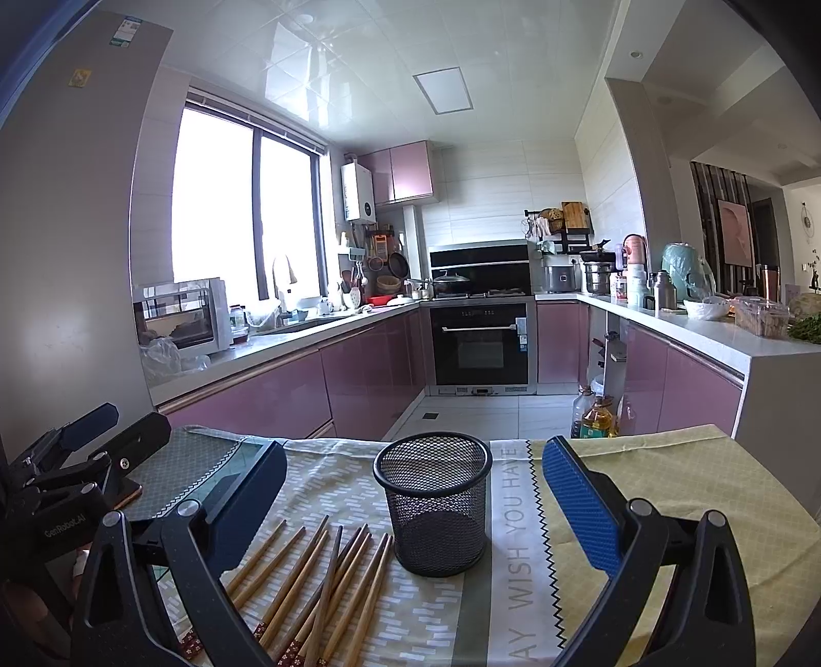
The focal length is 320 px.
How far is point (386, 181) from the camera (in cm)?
255.4
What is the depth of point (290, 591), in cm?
18.9
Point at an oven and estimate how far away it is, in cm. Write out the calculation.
Location: (480, 344)
Edge pixels: (430, 348), (535, 345)
Size in pixels = sqrt((535 - 430)^2 + (348 - 345)^2) = 105 px
Physical size: about 82.4 cm
Distance = focal length * physical size / size in pixels = 320 * 82.4 / 105 = 251.1 cm
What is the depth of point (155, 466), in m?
0.360
